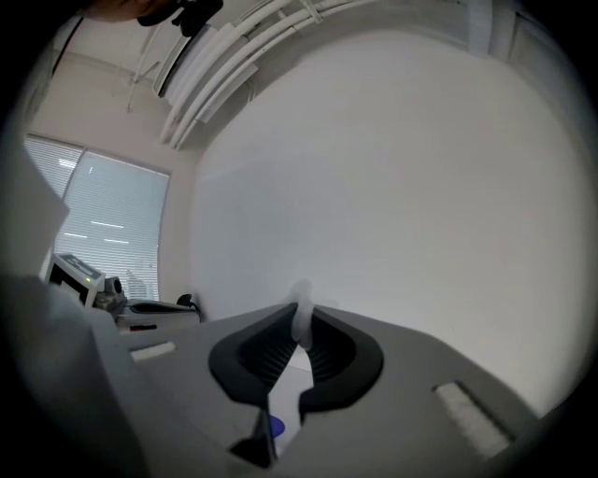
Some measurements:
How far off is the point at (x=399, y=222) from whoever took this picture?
Looks like 330 mm.
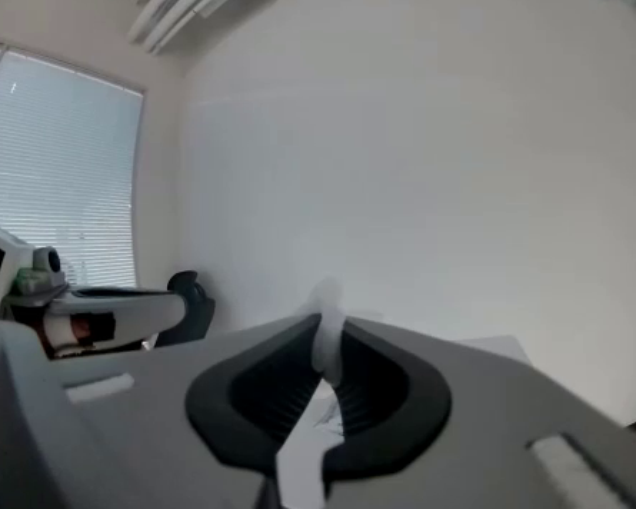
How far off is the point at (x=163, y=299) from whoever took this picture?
Looks like 154 mm.
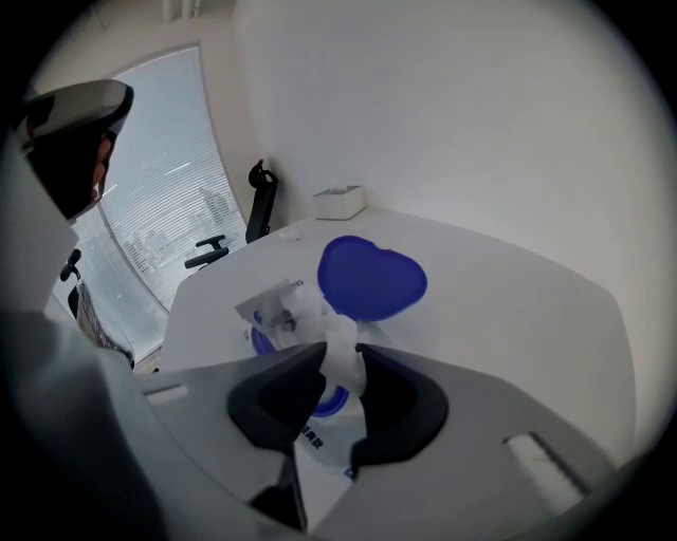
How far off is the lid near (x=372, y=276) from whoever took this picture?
Looks like 144 mm.
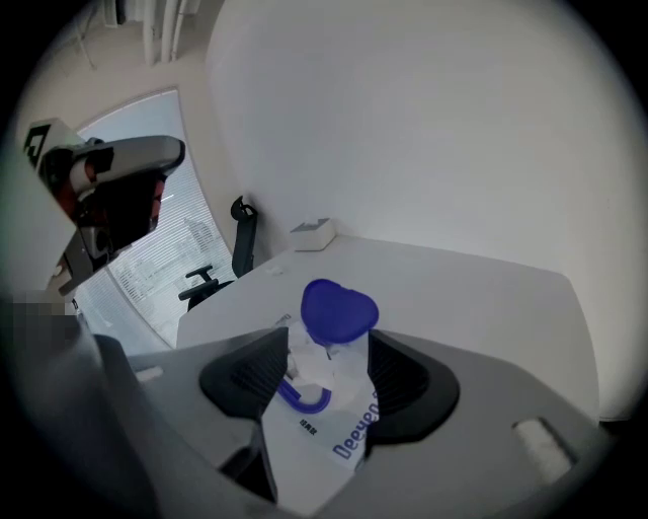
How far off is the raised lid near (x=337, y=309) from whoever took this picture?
Looks like 188 mm.
